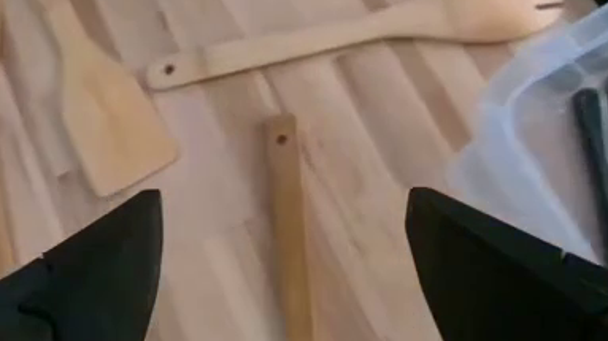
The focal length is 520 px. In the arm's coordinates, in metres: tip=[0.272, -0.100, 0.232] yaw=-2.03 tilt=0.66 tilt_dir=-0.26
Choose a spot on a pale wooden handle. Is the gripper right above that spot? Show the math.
Pale wooden handle: pixel (283, 129)
Where the gripper would land: (314, 248)
Error right in the image ≈ -0.019 m
Error up in the image ≈ 0.080 m
Image right, in the arm's axes = (cos(yaw), sin(yaw)) = (cos(-2.03), sin(-2.03)) = (-0.443, -0.896)
Image up, in the arm's axes = (-sin(yaw), cos(yaw)) = (0.896, -0.443)
Move = error right × image right + error up × image up = -0.019 × (-0.443, -0.896) + 0.080 × (0.896, -0.443) = (0.080, -0.018) m
Target = tip + move = (0.272, -0.100) + (0.080, -0.018) = (0.352, -0.118) m
Length of the move = √(0.080² + (-0.018)²) = 0.082 m
Lined up (within 0.02 m)? 0.082 ≥ 0.02, so no
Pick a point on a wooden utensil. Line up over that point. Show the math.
Wooden utensil: pixel (494, 2)
Where the gripper would land: (314, 248)
Error right in the image ≈ 0.130 m
Error up in the image ≈ 0.167 m
Image right, in the arm's axes = (cos(yaw), sin(yaw)) = (cos(-2.03), sin(-2.03)) = (-0.443, -0.896)
Image up, in the arm's axes = (-sin(yaw), cos(yaw)) = (0.896, -0.443)
Move = error right × image right + error up × image up = 0.130 × (-0.443, -0.896) + 0.167 × (0.896, -0.443) = (0.092, -0.190) m
Target = tip + move = (0.272, -0.100) + (0.092, -0.190) = (0.364, -0.290) m
Length of the move = √(0.092² + (-0.190)²) = 0.211 m
Already lined up (within 0.02 m)? 0.211 ≥ 0.02, so no
